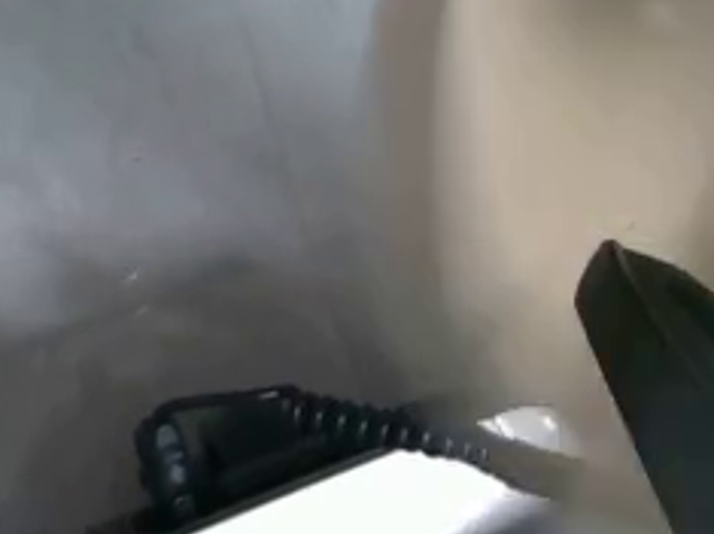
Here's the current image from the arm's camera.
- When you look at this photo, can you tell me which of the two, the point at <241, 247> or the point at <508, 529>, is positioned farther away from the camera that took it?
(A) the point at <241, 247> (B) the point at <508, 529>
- A
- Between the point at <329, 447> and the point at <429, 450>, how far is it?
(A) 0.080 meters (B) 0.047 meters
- B
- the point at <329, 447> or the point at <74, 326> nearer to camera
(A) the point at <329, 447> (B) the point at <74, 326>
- A
